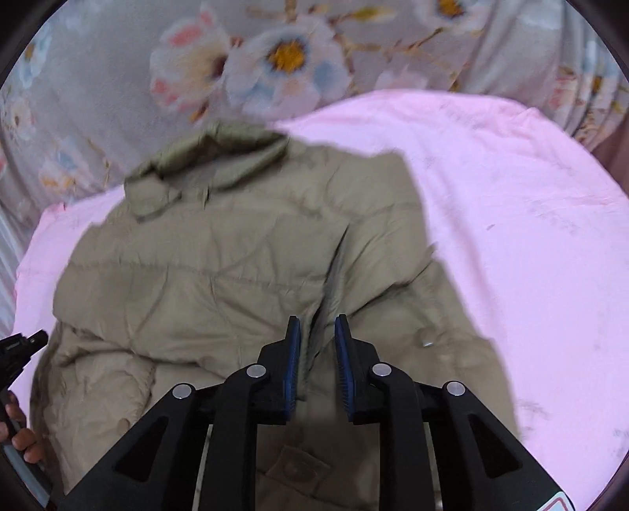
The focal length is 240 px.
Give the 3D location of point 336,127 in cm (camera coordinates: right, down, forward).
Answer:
(3.3, -22.2, 35.5)

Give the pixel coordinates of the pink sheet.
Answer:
(511, 236)

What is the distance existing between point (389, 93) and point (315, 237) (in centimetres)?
38.1

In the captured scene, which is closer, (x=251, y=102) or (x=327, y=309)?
(x=327, y=309)

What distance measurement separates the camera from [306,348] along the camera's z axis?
117 mm

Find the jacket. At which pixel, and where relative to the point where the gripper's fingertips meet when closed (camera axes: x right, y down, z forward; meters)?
(220, 275), offset (-0.066, -0.028, 0.029)

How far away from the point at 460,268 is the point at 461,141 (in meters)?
0.255

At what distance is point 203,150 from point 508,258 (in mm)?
376

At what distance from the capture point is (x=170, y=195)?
27.3cm

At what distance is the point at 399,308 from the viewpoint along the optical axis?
0.137 meters

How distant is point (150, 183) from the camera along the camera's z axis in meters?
0.280

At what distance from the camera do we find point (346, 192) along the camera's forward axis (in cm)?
19.9

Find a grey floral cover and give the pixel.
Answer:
(118, 98)

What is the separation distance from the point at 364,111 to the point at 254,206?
30.0 cm

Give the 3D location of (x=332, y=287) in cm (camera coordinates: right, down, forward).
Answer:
(1.0, 1.4, 14.3)

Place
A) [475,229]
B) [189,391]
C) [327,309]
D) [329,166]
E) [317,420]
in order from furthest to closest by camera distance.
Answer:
[329,166]
[475,229]
[327,309]
[317,420]
[189,391]

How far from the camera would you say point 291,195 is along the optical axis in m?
0.217

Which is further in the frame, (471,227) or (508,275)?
(471,227)

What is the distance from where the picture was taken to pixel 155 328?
0.140m

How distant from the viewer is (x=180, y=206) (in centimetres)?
25.5
